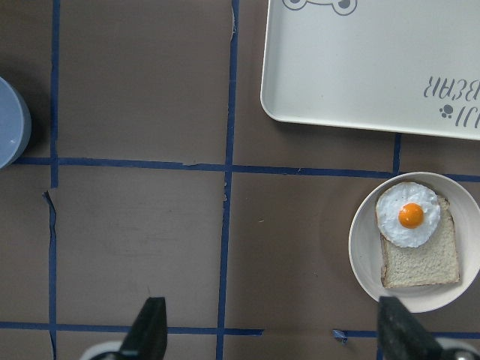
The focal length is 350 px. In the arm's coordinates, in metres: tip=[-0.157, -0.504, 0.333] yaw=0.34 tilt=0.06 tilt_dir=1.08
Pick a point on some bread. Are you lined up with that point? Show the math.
Bread: at (429, 264)
Where the gripper would land: (241, 205)
Error right in the picture ≈ 0.268 m
Error up in the picture ≈ -0.086 m
Picture right, in the arm's axes = (cos(yaw), sin(yaw)) = (cos(0.34), sin(0.34)) = (0.943, 0.333)
Picture up, in the arm's axes = (-sin(yaw), cos(yaw)) = (-0.333, 0.943)
Move = error right * picture right + error up * picture up = 0.268 * (0.943, 0.333) + (-0.086) * (-0.333, 0.943) = (0.281, 0.008) m
New position = tip + move = (-0.157, -0.504) + (0.281, 0.008) = (0.124, -0.496) m
Length of the move = sqrt(0.281^2 + 0.008^2) = 0.281 m
Lined up (within 0.02 m)? 0.281 >= 0.02, so no
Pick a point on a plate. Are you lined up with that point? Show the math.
Plate: at (421, 299)
Where the gripper would land: (241, 205)
Error right in the picture ≈ 0.258 m
Error up in the picture ≈ -0.139 m
Picture right, in the arm's axes = (cos(yaw), sin(yaw)) = (cos(0.34), sin(0.34)) = (0.943, 0.333)
Picture up, in the arm's axes = (-sin(yaw), cos(yaw)) = (-0.333, 0.943)
Move = error right * picture right + error up * picture up = 0.258 * (0.943, 0.333) + (-0.139) * (-0.333, 0.943) = (0.290, -0.045) m
New position = tip + move = (-0.157, -0.504) + (0.290, -0.045) = (0.133, -0.549) m
Length of the move = sqrt(0.290^2 + (-0.045)^2) = 0.293 m
Lined up (within 0.02 m)? 0.293 >= 0.02, so no
